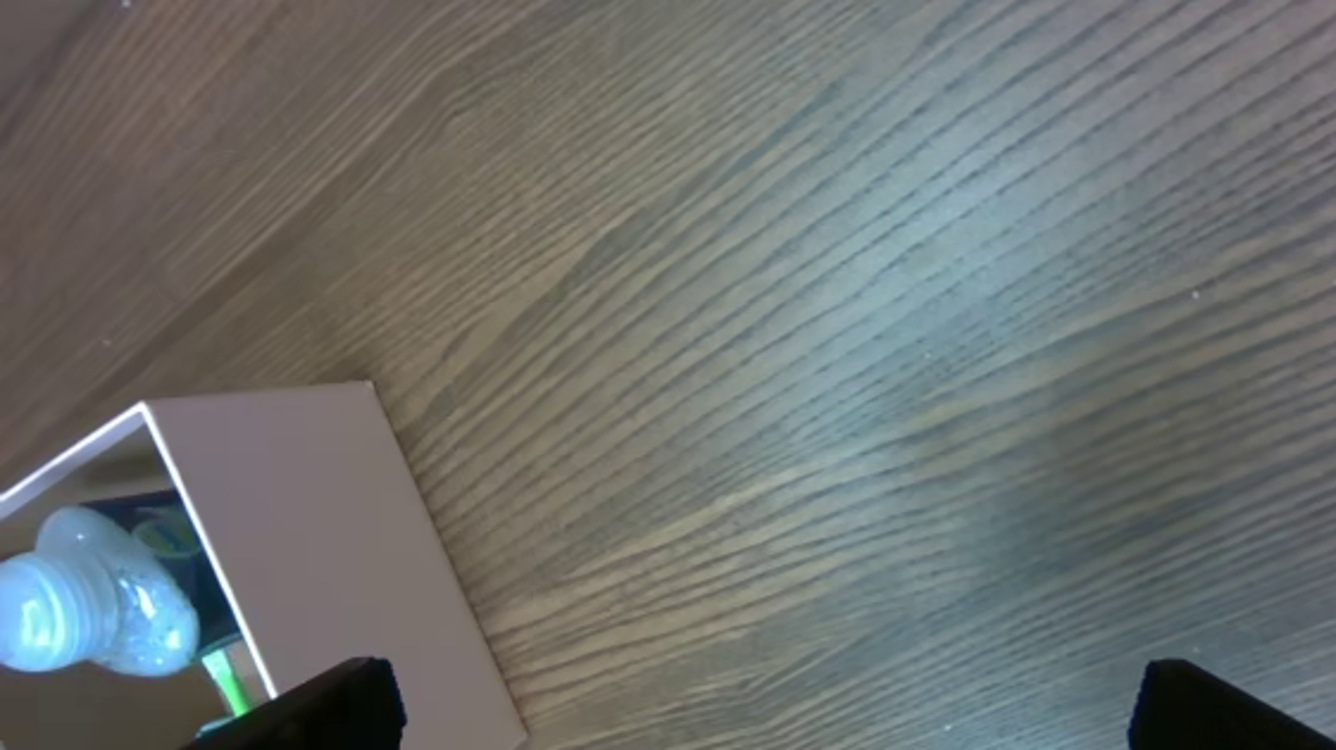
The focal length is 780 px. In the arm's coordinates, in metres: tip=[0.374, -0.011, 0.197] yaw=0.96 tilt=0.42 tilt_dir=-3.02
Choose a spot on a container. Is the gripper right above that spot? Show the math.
Container: at (360, 546)
Going straight down, the gripper lands at: (914, 453)
Gap right in the picture ≈ -0.223 m
Gap up in the picture ≈ -0.044 m
Picture right, in the arm's axes = (cos(yaw), sin(yaw)) = (cos(0.96), sin(0.96)) = (0.574, 0.819)
Picture up, in the arm's axes = (-sin(yaw), cos(yaw)) = (-0.819, 0.574)
Move = gap right · picture right + gap up · picture up = -0.223 · (0.574, 0.819) + (-0.044) · (-0.819, 0.574) = (-0.092, -0.208) m
Goal = tip + move = (0.374, -0.011) + (-0.092, -0.208) = (0.282, -0.219) m
Length of the move = √((-0.092)² + (-0.208)²) = 0.227 m
Lined up (within 0.02 m)? 0.227 ≥ 0.02, so no
